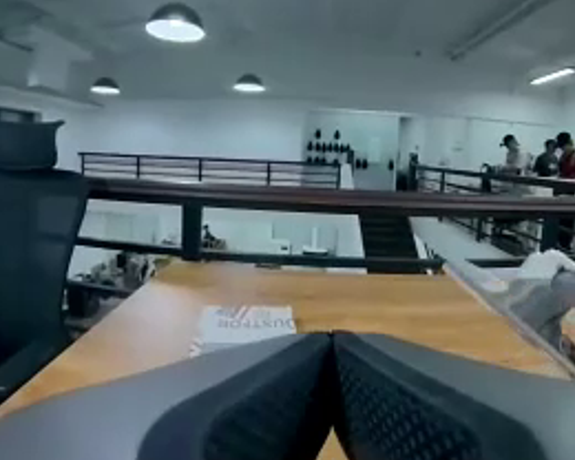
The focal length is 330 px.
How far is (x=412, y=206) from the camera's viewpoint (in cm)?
104.3

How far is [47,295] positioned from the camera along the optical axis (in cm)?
95.3

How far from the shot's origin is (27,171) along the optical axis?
962mm

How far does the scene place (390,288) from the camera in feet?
2.909

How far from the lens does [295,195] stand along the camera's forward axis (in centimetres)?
108.8

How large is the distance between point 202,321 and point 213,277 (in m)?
0.327

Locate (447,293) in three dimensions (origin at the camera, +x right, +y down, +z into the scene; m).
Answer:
(0.423, 0.180, 0.841)

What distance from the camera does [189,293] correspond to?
84.1 centimetres

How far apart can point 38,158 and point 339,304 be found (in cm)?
100.4

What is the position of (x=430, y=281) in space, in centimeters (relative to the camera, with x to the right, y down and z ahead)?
(40.8, 16.1, 92.4)

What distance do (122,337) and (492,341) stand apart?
718 mm

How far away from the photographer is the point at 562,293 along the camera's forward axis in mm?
211

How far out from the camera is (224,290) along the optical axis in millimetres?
859

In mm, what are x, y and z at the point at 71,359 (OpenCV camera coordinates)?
(-365, 227, 528)

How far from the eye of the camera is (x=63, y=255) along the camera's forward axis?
956 mm
